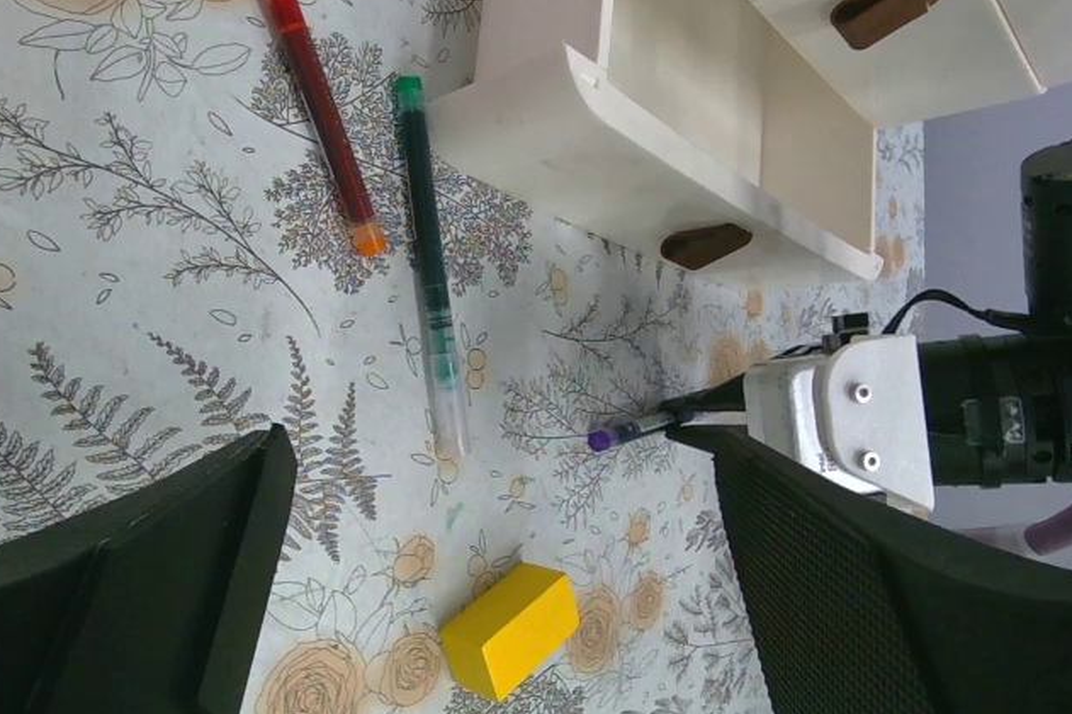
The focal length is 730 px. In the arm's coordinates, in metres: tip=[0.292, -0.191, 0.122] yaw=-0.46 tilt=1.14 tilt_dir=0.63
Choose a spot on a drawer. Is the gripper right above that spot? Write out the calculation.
Drawer: at (948, 65)
Going straight down, the gripper lands at: (250, 422)
Error right in the picture: about 0.264 m
Error up in the picture: about 0.160 m
Picture right, in the arm's axes = (cos(yaw), sin(yaw)) = (cos(-0.46), sin(-0.46)) = (0.896, -0.444)
Picture up, in the arm's axes = (-sin(yaw), cos(yaw)) = (0.444, 0.896)
Move = error right * picture right + error up * picture up = 0.264 * (0.896, -0.444) + 0.160 * (0.444, 0.896) = (0.308, 0.026) m
Target = tip + move = (0.292, -0.191) + (0.308, 0.026) = (0.600, -0.165) m
Distance to move = sqrt(0.308^2 + 0.026^2) = 0.309 m
Lined up (within 0.02 m)? 0.309 >= 0.02, so no
